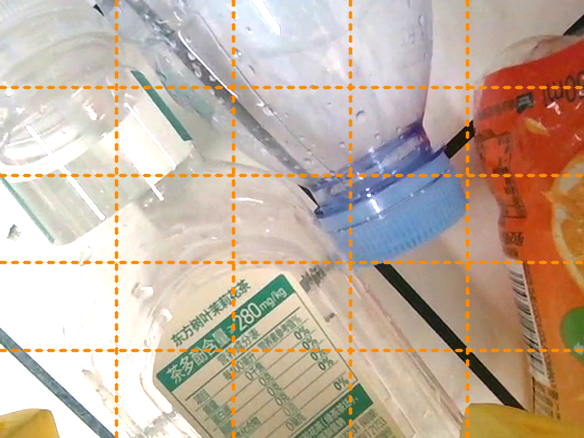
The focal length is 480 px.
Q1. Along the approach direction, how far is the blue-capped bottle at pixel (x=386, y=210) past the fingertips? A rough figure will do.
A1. around 1in

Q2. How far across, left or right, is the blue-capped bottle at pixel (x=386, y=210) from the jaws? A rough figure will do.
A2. 1in to the right

